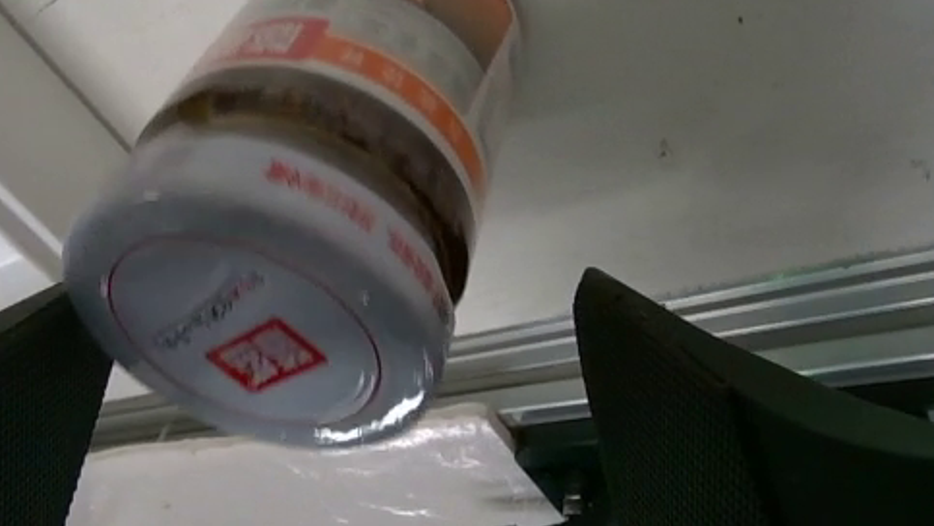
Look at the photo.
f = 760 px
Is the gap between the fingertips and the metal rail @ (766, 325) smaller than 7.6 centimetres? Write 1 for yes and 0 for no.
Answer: 0
